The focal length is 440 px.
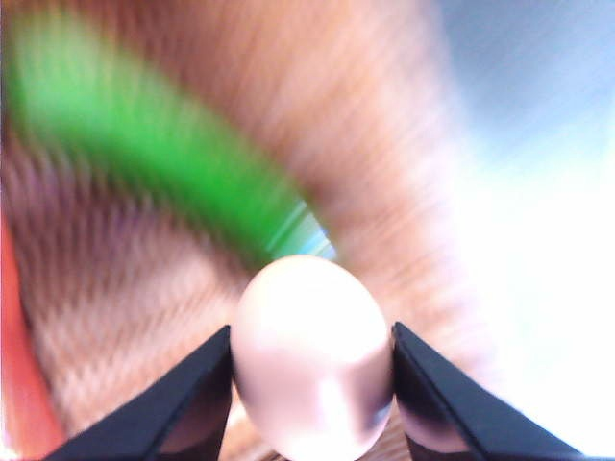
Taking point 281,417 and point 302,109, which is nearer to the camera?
point 281,417

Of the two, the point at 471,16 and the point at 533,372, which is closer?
the point at 471,16

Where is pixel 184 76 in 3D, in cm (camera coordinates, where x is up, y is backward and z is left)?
(6.2, -17.7, 5.4)

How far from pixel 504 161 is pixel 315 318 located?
0.187m

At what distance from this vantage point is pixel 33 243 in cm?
16.5

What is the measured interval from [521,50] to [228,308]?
0.211m

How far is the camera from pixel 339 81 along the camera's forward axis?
192 mm

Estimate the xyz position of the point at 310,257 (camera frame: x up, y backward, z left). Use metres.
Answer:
(-0.008, -0.121, 0.003)

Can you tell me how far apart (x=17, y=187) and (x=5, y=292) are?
1.51 inches

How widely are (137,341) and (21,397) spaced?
4.2cm

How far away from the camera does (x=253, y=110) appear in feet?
0.597

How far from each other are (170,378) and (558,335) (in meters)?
0.243

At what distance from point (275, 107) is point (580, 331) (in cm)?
22.6

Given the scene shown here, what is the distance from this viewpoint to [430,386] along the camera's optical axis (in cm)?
9.0

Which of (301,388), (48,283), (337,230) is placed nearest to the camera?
(301,388)

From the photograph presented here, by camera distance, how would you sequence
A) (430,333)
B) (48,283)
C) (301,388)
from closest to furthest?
(301,388), (48,283), (430,333)

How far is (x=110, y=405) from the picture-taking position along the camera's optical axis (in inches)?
6.99

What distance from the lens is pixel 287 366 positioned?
98mm

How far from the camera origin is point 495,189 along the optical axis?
0.244 metres

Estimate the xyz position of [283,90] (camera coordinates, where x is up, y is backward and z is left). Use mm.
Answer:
(58, -181, 15)

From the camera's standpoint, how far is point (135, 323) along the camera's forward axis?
0.179 m

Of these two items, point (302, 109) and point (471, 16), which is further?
point (471, 16)

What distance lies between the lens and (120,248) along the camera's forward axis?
176 mm
